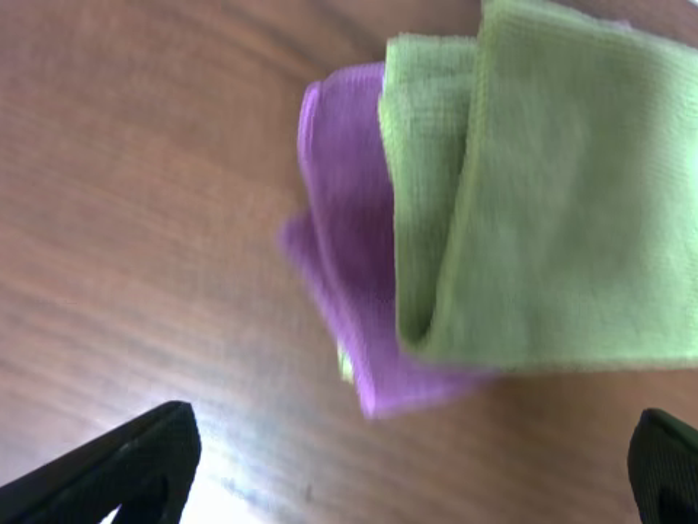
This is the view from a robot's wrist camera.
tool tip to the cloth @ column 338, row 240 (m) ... 0.088
